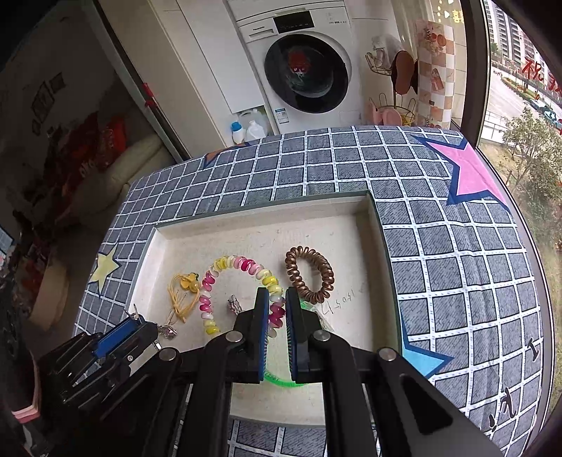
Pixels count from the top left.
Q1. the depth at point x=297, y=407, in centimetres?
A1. 14.2 centimetres

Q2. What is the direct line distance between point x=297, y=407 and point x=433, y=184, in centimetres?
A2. 29.8 centimetres

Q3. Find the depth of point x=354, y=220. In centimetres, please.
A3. 22.7 centimetres

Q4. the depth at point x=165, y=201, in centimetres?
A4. 37.7 centimetres

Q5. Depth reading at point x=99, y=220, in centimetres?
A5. 114.3 centimetres

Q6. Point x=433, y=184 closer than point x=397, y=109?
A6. Yes

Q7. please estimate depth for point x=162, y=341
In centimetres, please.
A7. 21.1 centimetres

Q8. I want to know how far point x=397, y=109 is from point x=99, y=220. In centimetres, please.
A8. 208.2 centimetres

